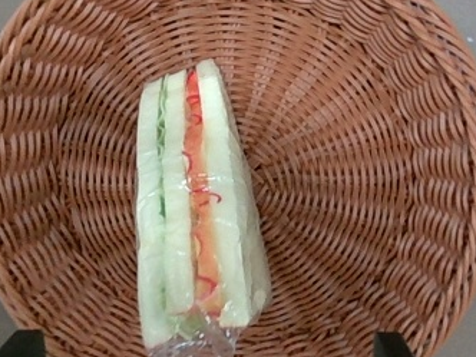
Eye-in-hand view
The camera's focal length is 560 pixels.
Could you work out the 3D offset from the gripper's fingertips to the sandwich? Three numbers please, in centimeters, along the camera axes: x right, y down, z forward. Answer: [-1.4, -2.9, 9.4]
